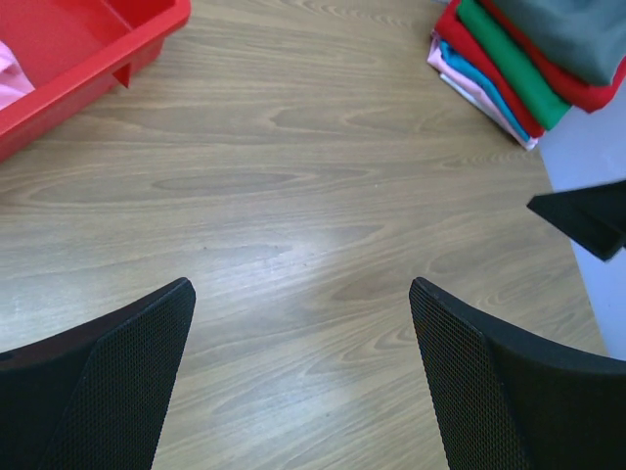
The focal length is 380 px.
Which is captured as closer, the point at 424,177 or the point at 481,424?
the point at 481,424

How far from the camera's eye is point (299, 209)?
1.418 ft

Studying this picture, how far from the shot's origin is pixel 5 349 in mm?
280

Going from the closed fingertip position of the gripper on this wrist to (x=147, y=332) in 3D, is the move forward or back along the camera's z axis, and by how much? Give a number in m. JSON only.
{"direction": "back", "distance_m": 0.039}

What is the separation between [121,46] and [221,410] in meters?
0.32

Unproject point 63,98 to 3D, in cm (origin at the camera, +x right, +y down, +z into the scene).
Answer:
(-18.1, -10.1, 27.2)

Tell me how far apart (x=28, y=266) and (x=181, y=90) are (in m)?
0.22

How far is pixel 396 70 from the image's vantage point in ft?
1.87

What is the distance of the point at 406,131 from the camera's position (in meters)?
0.55

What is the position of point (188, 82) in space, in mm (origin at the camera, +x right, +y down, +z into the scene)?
(-135, -166, 402)

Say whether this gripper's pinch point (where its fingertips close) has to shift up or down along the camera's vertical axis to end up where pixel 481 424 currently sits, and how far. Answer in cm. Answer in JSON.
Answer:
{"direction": "down", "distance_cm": 2.4}

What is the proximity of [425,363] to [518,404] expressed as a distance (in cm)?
6.1

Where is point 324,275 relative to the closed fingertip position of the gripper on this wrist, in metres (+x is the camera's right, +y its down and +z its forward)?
(0.016, 0.021, 0.278)

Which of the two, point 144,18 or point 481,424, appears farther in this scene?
point 144,18

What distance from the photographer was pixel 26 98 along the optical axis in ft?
0.84

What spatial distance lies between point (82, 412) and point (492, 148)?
690 millimetres

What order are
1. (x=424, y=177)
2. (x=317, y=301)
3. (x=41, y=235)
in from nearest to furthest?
(x=41, y=235)
(x=317, y=301)
(x=424, y=177)

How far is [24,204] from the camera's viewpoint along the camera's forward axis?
307 millimetres

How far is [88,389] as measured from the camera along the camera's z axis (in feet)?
0.27

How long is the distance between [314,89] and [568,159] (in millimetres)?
532

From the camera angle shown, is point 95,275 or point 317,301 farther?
point 317,301

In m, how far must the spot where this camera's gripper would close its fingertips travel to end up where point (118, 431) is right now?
0.07

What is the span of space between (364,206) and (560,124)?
503mm

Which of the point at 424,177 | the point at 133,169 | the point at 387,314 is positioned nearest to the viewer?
the point at 133,169

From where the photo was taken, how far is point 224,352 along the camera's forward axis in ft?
1.17

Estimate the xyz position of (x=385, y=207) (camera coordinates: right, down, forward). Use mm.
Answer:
(91, -42, 495)

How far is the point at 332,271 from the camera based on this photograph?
433 mm
